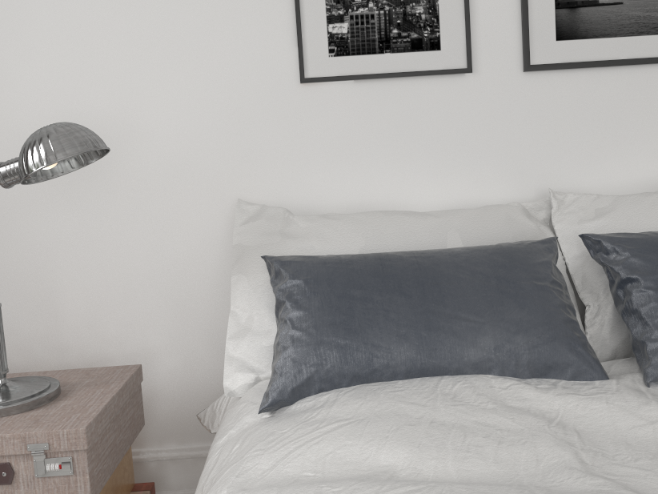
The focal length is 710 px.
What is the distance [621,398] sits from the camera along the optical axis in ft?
5.01

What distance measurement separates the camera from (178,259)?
2.30 meters

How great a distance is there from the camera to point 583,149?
2274mm

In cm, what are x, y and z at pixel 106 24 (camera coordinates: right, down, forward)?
(-69, -69, 220)

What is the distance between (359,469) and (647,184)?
149cm

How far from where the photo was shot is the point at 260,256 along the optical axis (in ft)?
6.63

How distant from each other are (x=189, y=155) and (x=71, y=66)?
454mm

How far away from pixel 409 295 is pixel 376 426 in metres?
0.38

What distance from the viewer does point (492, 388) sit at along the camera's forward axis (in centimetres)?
158

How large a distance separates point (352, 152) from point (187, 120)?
0.53m

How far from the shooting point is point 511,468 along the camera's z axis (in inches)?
52.0

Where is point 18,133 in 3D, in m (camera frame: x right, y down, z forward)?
(-0.98, -0.36, 2.24)

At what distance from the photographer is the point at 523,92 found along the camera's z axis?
7.38 feet

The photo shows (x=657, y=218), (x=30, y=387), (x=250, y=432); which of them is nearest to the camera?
(x=250, y=432)

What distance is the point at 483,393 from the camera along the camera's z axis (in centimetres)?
156

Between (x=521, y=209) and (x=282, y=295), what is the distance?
817mm

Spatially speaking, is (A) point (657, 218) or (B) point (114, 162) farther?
(B) point (114, 162)

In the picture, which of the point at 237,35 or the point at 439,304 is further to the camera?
the point at 237,35

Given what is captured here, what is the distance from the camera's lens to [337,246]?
1984 mm

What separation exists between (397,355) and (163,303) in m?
0.97

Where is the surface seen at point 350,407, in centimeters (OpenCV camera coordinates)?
(5, 35, 155)

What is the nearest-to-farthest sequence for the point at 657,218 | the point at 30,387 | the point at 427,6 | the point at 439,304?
the point at 439,304 → the point at 30,387 → the point at 657,218 → the point at 427,6

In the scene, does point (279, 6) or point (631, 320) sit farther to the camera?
point (279, 6)
